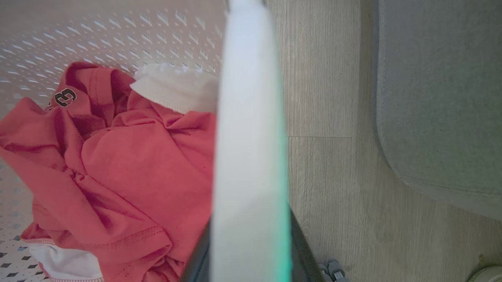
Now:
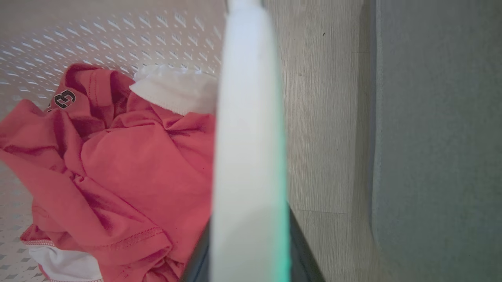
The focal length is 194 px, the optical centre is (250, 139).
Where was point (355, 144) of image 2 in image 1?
[358, 64]
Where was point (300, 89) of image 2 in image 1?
[301, 13]
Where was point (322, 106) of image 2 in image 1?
[325, 29]
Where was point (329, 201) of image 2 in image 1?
[332, 122]
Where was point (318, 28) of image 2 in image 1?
out of view
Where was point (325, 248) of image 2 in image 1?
[328, 166]
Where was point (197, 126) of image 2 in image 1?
moved
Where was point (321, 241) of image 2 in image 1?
[324, 160]
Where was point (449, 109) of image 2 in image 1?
out of view
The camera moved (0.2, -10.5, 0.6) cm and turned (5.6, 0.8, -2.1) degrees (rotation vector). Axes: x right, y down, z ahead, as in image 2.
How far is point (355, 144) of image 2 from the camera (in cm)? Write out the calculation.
Same point in image 1: (358, 64)
Lens distortion: small
Without the rotation = (358, 64) rotated by (-5.6, -0.8, 2.1) degrees = (353, 89)
Parallax in y = 89 - 144 = -55 px
Pixels from centre = 89 - 139 = -50 px
Depth = (focal length × move down - pixels from centre × move ahead) / parallax = (194 × (-10.5) - (-50) × 0.6) / (-55) = (-2037 - (-30)) / (-55) = -2007 / (-55) = 36.5 cm
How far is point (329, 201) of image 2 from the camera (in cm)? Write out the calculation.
Same point in image 1: (332, 122)
Lens distortion: small
Without the rotation = (332, 122) rotated by (-5.6, -0.8, 2.1) degrees = (329, 144)
Parallax in y = 144 - 201 = -57 px
Pixels from centre = 144 - 139 = 5 px
Depth = (focal length × move down - pixels from centre × move ahead) / parallax = (194 × (-10.5) - 5 × 0.6) / (-57) = (-2037 - 3) / (-57) = -2040 / (-57) = 35.8 cm
